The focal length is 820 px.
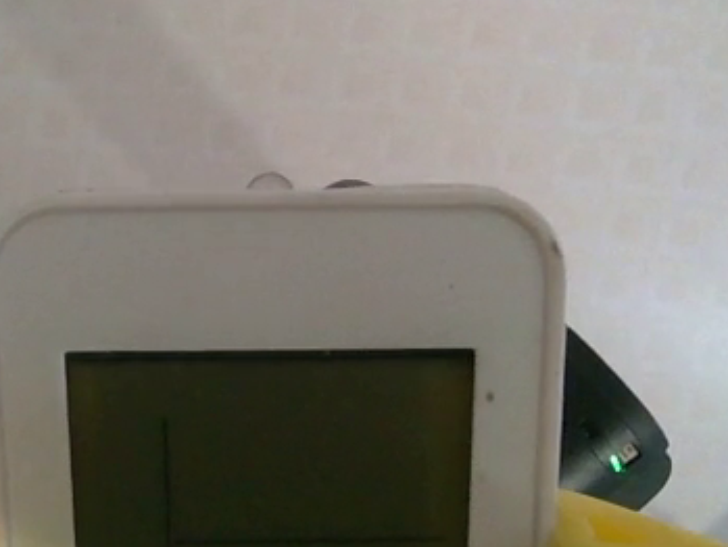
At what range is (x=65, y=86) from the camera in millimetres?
680

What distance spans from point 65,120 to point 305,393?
667 millimetres

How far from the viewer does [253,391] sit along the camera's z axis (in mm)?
81

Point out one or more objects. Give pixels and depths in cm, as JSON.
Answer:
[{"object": "white remote", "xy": [272, 489], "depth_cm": 8.3}]

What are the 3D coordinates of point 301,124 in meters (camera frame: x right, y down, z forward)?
(-0.055, -0.128, 0.703)

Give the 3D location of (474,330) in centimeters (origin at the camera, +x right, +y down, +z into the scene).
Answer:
(1.1, 0.6, 8.2)

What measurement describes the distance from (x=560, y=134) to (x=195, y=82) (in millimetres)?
318

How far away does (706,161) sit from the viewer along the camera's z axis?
745 mm

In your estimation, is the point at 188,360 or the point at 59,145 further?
the point at 59,145

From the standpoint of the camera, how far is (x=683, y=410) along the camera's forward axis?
75.3 centimetres

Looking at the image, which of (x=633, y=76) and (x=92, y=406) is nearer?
(x=92, y=406)

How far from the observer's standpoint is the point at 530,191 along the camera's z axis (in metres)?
0.727

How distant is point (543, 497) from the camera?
86mm

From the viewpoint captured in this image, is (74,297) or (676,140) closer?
(74,297)

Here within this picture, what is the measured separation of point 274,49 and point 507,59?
0.201 meters

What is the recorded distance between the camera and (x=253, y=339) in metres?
0.080

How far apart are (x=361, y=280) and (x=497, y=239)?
0.045 feet

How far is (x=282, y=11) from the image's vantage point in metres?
0.698
